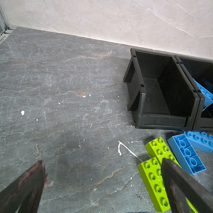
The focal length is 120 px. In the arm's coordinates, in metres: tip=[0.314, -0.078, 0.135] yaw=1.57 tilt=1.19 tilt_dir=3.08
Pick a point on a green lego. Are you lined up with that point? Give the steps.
Green lego: pixel (151, 177)
Spot straight below the gripper: (92, 191)
Gap right in the image ≈ 0.094 m
Gap up in the image ≈ 0.016 m
Image right, in the arm's axes = (cos(yaw), sin(yaw)) = (cos(1.57), sin(1.57)) = (0.001, 1.000)
Image up, in the arm's axes = (-sin(yaw), cos(yaw)) = (-1.000, 0.001)
Move = gap right · image right + gap up · image up = 0.094 · (0.001, 1.000) + 0.016 · (-1.000, 0.001) = (-0.016, 0.094) m
Target = tip + move = (0.314, -0.078) + (-0.016, 0.094) = (0.298, 0.016) m
Distance to move = √((-0.016)² + 0.094²) = 0.095 m
Lined up (within 0.02 m)? 0.095 ≥ 0.02, so no
